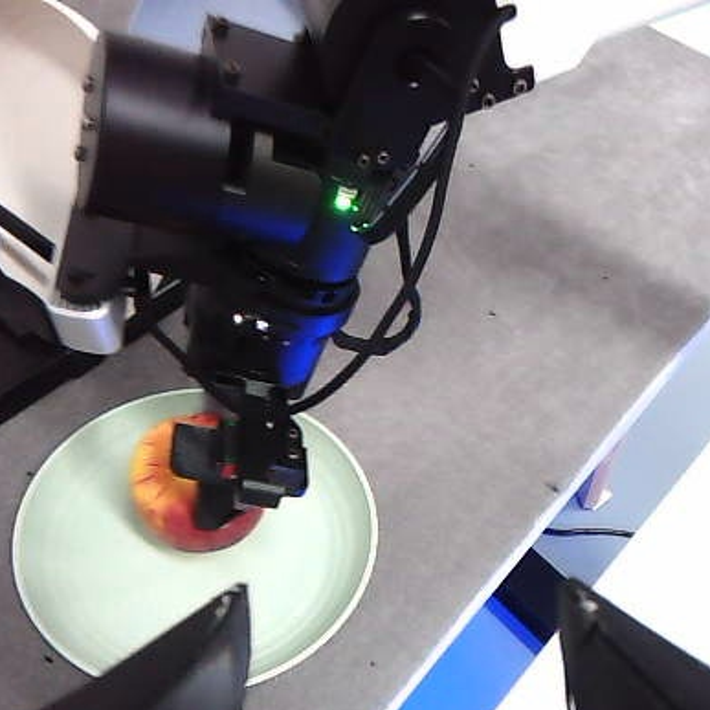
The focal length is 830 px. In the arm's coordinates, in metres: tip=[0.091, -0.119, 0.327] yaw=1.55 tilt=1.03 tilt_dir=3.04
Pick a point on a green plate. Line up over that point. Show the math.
Green plate: at (101, 587)
Where the gripper would land: below the image
Error right in the image: about -0.131 m
Error up in the image: about 0.162 m
Image right, in the arm's axes = (cos(yaw), sin(yaw)) = (cos(1.55), sin(1.55)) = (0.021, 1.000)
Image up, in the arm's axes = (-sin(yaw), cos(yaw)) = (-1.000, 0.021)
Move = error right * image right + error up * image up = -0.131 * (0.021, 1.000) + 0.162 * (-1.000, 0.021) = (-0.165, -0.128) m
Goal = tip + move = (0.091, -0.119) + (-0.165, -0.128) = (-0.074, -0.247) m
Distance to move = sqrt((-0.165)^2 + (-0.128)^2) = 0.209 m
Lined up to begin with (within 0.02 m)? 0.209 >= 0.02, so no
